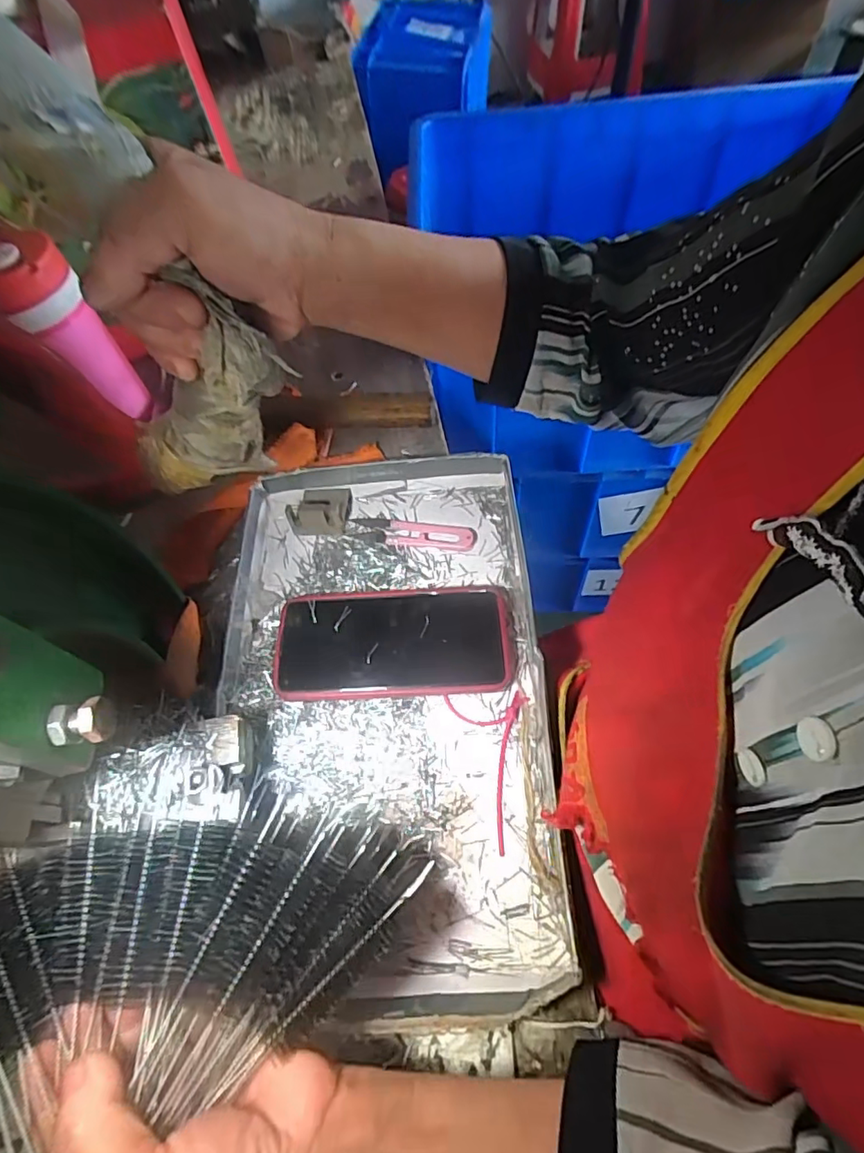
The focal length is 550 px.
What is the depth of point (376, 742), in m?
0.359
